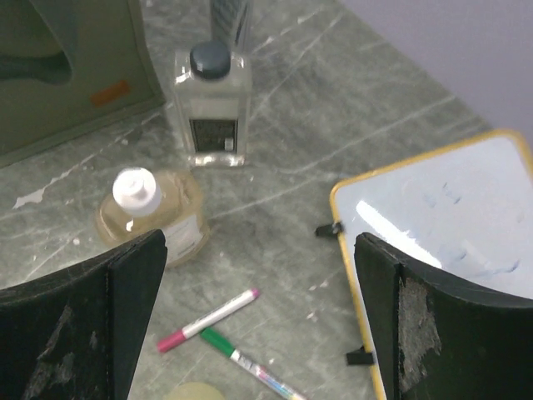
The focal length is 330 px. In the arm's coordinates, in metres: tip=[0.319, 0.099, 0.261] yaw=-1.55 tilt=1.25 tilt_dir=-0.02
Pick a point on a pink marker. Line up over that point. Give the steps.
Pink marker: pixel (251, 295)
Going straight down, the gripper lands at: (247, 289)
Offset right in the picture ≈ 0.004 m
Offset up in the picture ≈ -0.007 m
Picture right, in the arm's axes = (cos(yaw), sin(yaw)) = (cos(-1.55), sin(-1.55)) = (0.021, -1.000)
Picture up, in the arm's axes = (-sin(yaw), cos(yaw)) = (1.000, 0.021)
Move = offset right × picture right + offset up × picture up = 0.004 × (0.021, -1.000) + (-0.007) × (1.000, 0.021) = (-0.007, -0.004) m
Target = tip + move = (0.319, 0.099) + (-0.007, -0.004) = (0.312, 0.095) m
Length of the move = √((-0.007)² + (-0.004)²) = 0.008 m
Already lined up (within 0.02 m)? 0.008 < 0.02, so yes
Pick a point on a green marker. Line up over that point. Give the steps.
Green marker: pixel (210, 335)
Going straight down, the gripper lands at: (247, 289)
Offset right in the picture ≈ -0.040 m
Offset up in the picture ≈ -0.050 m
Picture right, in the arm's axes = (cos(yaw), sin(yaw)) = (cos(-1.55), sin(-1.55)) = (0.021, -1.000)
Picture up, in the arm's axes = (-sin(yaw), cos(yaw)) = (1.000, 0.021)
Move = offset right × picture right + offset up × picture up = -0.040 × (0.021, -1.000) + (-0.050) × (1.000, 0.021) = (-0.051, 0.039) m
Target = tip + move = (0.319, 0.099) + (-0.051, 0.039) = (0.268, 0.138) m
Length of the move = √((-0.051)² + 0.039²) = 0.064 m
Already lined up (within 0.02 m)? 0.064 ≥ 0.02, so no
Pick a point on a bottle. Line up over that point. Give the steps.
Bottle: pixel (211, 91)
Going straight down, the gripper lands at: (247, 289)
Offset right in the picture ≈ -0.042 m
Offset up in the picture ≈ 0.159 m
Picture right, in the arm's axes = (cos(yaw), sin(yaw)) = (cos(-1.55), sin(-1.55)) = (0.021, -1.000)
Picture up, in the arm's axes = (-sin(yaw), cos(yaw)) = (1.000, 0.021)
Move = offset right × picture right + offset up × picture up = -0.042 × (0.021, -1.000) + 0.159 × (1.000, 0.021) = (0.158, 0.045) m
Target = tip + move = (0.319, 0.099) + (0.158, 0.045) = (0.477, 0.144) m
Length of the move = √(0.158² + 0.045²) = 0.164 m
Already lined up (within 0.02 m)? 0.164 ≥ 0.02, so no
